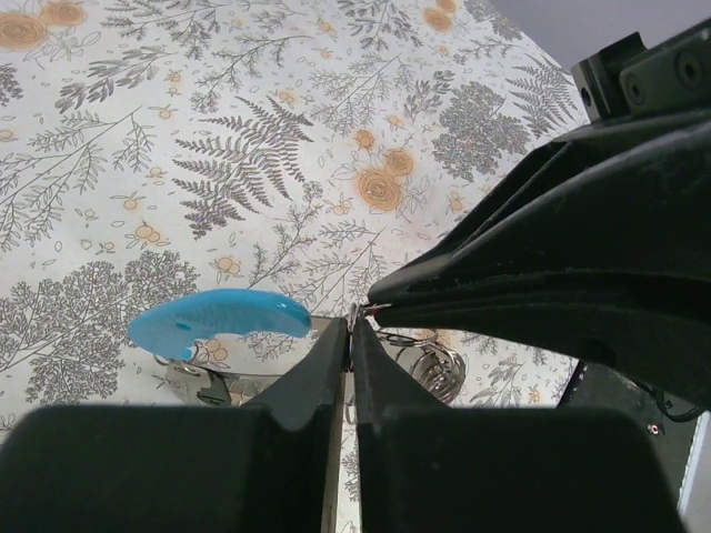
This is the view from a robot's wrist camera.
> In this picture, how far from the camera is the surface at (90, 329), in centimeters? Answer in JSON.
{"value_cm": 26.7}
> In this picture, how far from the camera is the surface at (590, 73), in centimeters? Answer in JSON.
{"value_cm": 11.9}
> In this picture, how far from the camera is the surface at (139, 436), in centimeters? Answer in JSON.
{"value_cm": 3.3}
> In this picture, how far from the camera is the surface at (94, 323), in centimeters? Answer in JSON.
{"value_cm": 26.9}
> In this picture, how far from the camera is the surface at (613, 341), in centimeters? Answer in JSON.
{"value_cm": 8.3}
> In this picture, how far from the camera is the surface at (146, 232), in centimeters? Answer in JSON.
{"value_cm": 30.3}
